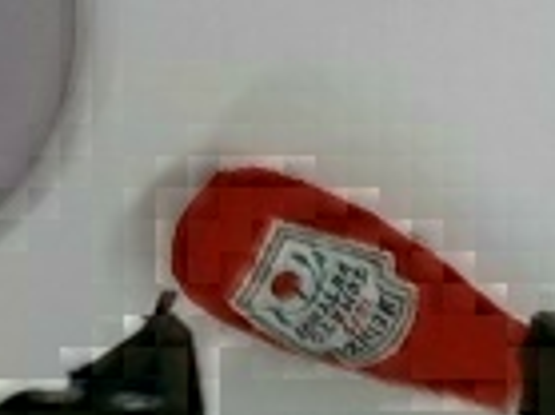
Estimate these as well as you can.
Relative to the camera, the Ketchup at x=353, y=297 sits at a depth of 54.6 centimeters.
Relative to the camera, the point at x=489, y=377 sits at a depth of 55.8 centimeters.
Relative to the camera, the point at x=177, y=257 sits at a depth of 55.2 centimeters.
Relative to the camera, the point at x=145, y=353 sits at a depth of 14.7 centimeters.
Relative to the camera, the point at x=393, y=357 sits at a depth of 54.9 centimeters.
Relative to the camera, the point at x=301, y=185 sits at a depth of 55.6 centimeters.
